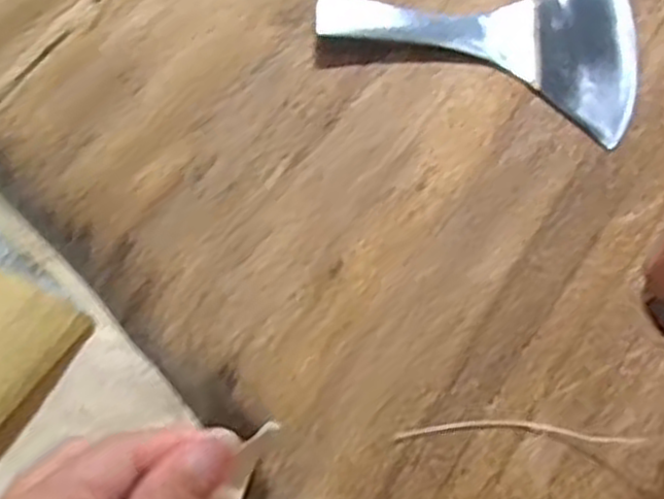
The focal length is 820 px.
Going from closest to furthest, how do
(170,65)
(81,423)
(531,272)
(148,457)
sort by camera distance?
1. (148,457)
2. (81,423)
3. (531,272)
4. (170,65)

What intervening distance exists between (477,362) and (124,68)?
0.193 meters

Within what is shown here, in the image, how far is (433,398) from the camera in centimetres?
30.0

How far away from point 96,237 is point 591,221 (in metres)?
0.196

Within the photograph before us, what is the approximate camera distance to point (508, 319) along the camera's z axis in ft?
1.021

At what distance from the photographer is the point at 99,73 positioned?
0.349m

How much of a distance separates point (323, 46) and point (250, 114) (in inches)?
1.83

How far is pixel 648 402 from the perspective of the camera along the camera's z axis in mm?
302

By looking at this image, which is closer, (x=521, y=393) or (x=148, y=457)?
(x=148, y=457)

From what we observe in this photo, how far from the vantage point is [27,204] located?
0.326 metres

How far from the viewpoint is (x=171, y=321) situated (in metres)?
0.311

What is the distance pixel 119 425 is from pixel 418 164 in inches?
5.94

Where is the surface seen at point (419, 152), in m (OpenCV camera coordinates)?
(0.036, -0.040, 0.335)

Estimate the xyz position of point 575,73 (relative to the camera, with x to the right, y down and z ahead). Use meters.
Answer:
(0.105, -0.076, 0.346)

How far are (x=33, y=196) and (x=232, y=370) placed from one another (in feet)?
0.356

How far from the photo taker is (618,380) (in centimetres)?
30.5

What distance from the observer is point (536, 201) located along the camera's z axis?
327mm

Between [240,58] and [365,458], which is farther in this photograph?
[240,58]

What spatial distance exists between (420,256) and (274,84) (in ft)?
0.326

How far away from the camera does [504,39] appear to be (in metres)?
0.354

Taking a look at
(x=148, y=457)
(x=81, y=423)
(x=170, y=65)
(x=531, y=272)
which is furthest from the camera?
(x=170, y=65)

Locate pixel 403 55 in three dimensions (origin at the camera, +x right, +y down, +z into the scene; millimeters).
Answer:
(31, -86, 353)
